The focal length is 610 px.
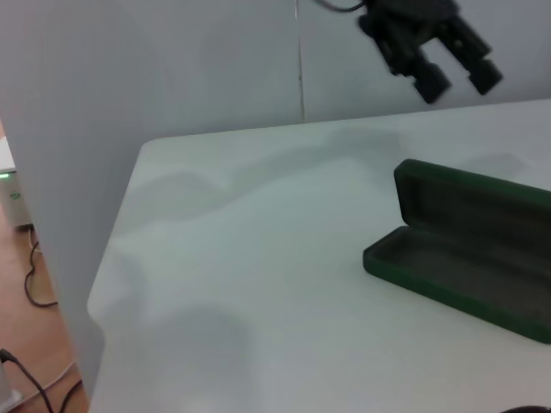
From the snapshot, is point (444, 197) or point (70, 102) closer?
point (444, 197)

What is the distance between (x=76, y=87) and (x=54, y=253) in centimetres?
25.6

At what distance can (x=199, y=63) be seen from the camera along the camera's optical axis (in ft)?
2.75

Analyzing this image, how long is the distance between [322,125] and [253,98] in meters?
0.10

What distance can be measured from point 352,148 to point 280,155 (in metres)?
0.09

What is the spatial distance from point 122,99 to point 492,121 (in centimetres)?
50.4

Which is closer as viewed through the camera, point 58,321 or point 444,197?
point 444,197

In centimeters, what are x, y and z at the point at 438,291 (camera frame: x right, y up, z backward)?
(12.7, -6.7, -47.6)

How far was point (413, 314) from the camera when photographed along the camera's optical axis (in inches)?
18.57

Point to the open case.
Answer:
(488, 248)

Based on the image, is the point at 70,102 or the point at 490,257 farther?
the point at 70,102

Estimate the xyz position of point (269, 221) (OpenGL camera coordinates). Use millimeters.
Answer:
(-6, -15, -612)

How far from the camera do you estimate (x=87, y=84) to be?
82.5 cm

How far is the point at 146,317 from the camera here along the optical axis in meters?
0.49

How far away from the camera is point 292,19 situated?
0.82 meters

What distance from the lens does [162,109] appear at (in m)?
0.86

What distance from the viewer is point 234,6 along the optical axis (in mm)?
808

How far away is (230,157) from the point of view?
2.510ft
